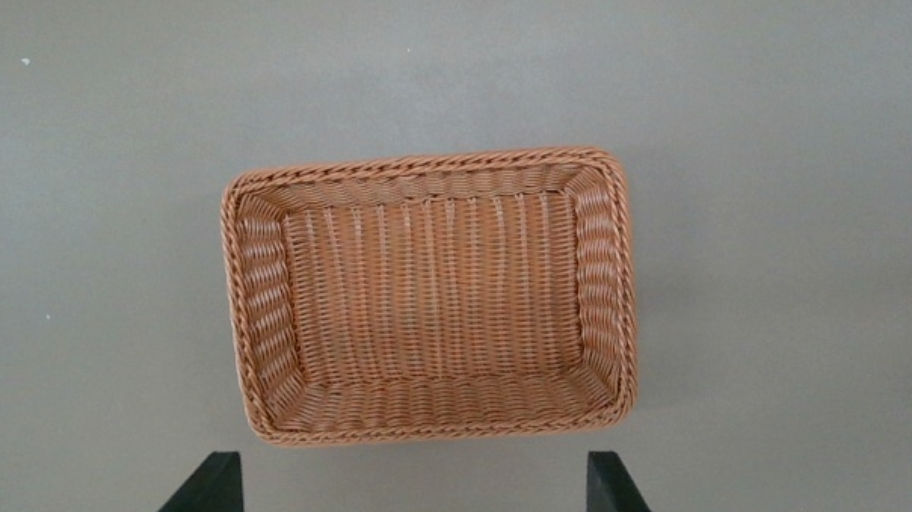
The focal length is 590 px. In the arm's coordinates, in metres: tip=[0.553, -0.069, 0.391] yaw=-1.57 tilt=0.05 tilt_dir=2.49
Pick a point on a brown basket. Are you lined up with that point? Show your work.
Brown basket: pixel (420, 296)
Where the gripper would land: (454, 257)
Offset right in the image ≈ -0.033 m
Offset up in the image ≈ -0.036 m
Image right, in the arm's axes = (cos(yaw), sin(yaw)) = (cos(-1.57), sin(-1.57)) = (0.001, -1.000)
Image up, in the arm's axes = (-sin(yaw), cos(yaw)) = (1.000, 0.001)
Move = offset right × image right + offset up × image up = -0.033 × (0.001, -1.000) + (-0.036) × (1.000, 0.001) = (-0.036, 0.033) m
Target = tip + move = (0.553, -0.069) + (-0.036, 0.033) = (0.517, -0.036) m
Distance to move = √((-0.036)² + 0.033²) = 0.049 m
Lined up (within 0.02 m)? 0.049 ≥ 0.02, so no
